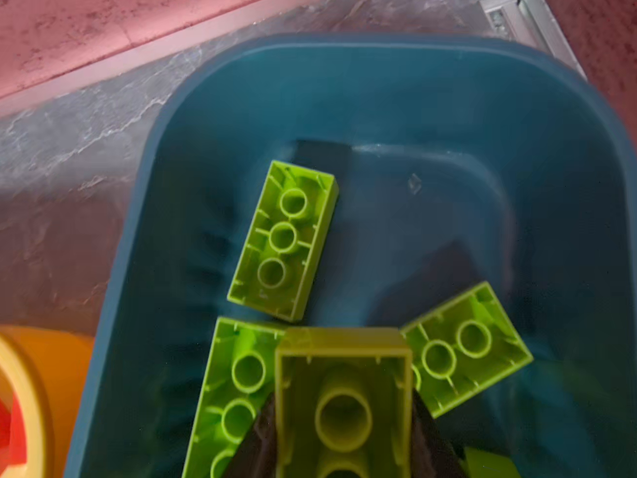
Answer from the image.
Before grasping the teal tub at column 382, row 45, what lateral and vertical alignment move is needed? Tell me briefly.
0.7 in to the right and 3.4 in up, roughly.
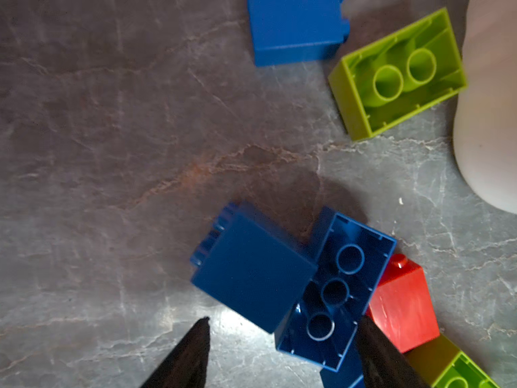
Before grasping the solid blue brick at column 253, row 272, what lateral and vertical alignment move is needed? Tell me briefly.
0.4 in to the left and 1.0 in up, roughly.
